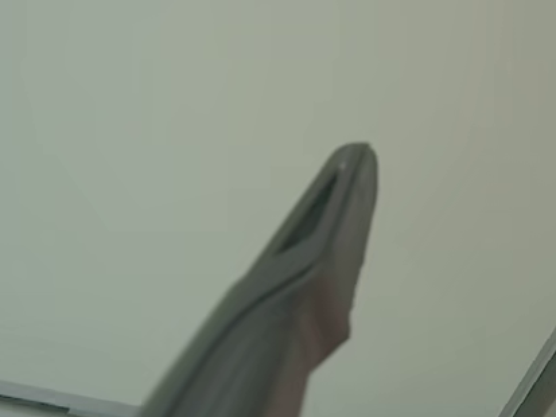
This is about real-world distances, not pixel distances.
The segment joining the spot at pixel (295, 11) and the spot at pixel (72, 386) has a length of 0.560 metres.
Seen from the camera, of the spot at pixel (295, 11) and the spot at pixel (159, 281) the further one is the spot at pixel (159, 281).
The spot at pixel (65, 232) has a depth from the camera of 0.818 metres.
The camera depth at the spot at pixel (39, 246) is 0.829 metres.
